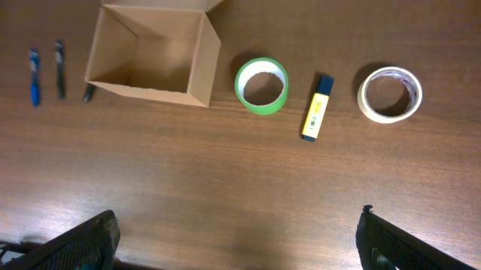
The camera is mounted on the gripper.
(1) Camera-to-yellow highlighter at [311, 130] range in inches?
Solution: 16.5 inches
(2) Is the gripper's aim off the yellow highlighter by no more than 2 inches? Answer yes or no.
Solution: no
